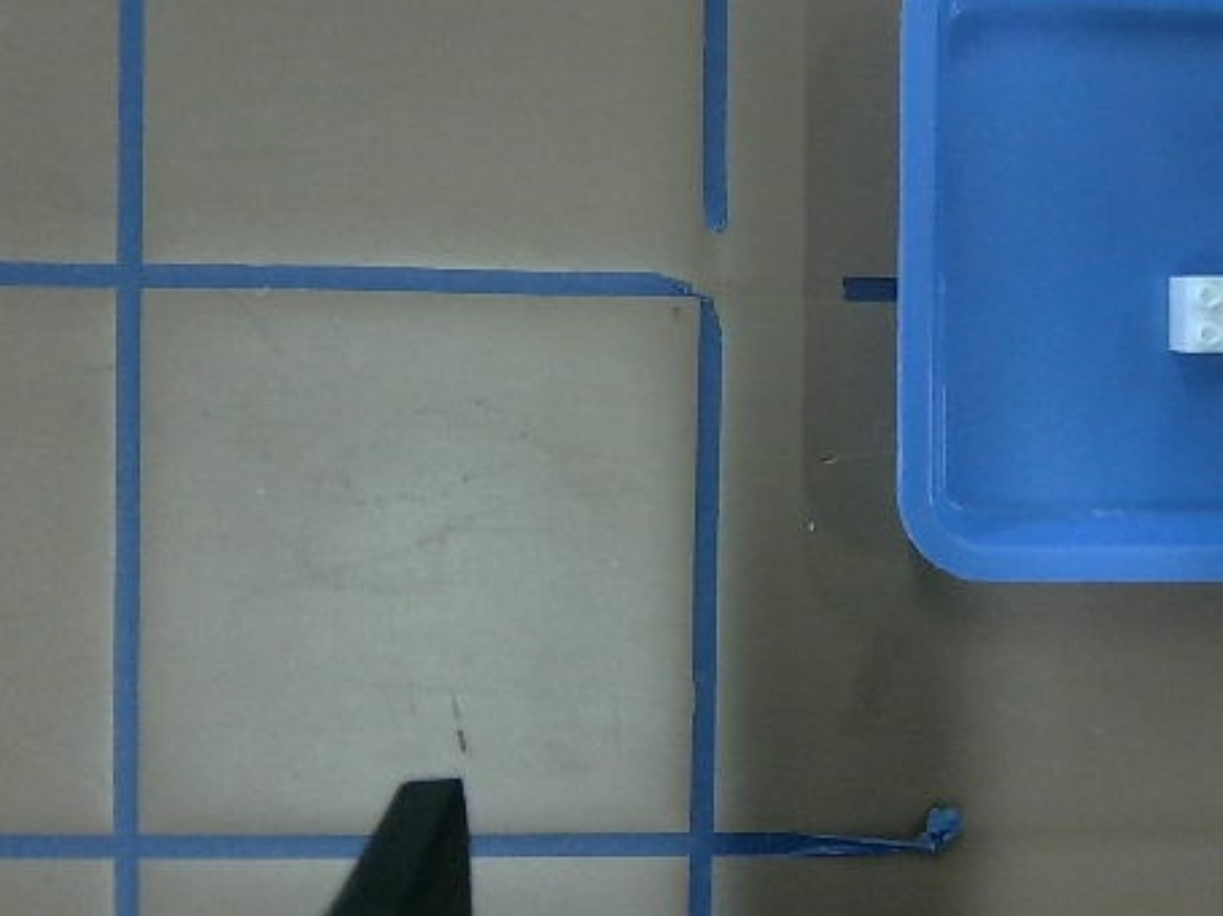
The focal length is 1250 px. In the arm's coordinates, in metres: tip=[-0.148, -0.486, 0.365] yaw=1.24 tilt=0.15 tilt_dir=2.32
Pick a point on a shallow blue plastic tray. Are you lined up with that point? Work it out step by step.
Shallow blue plastic tray: at (1138, 109)
Going straight down, the gripper lands at: (736, 491)
Offset right in the picture ≈ 0.176 m
Offset up in the picture ≈ 0.161 m
Picture right, in the arm's axes = (cos(yaw), sin(yaw)) = (cos(1.24), sin(1.24)) = (0.325, 0.946)
Picture up, in the arm's axes = (-sin(yaw), cos(yaw)) = (-0.946, 0.325)
Move = offset right × picture right + offset up × picture up = 0.176 × (0.325, 0.946) + 0.161 × (-0.946, 0.325) = (-0.095, 0.219) m
Goal = tip + move = (-0.148, -0.486) + (-0.095, 0.219) = (-0.243, -0.267) m
Length of the move = √((-0.095)² + 0.219²) = 0.239 m
Lined up (within 0.02 m)? 0.239 ≥ 0.02, so no
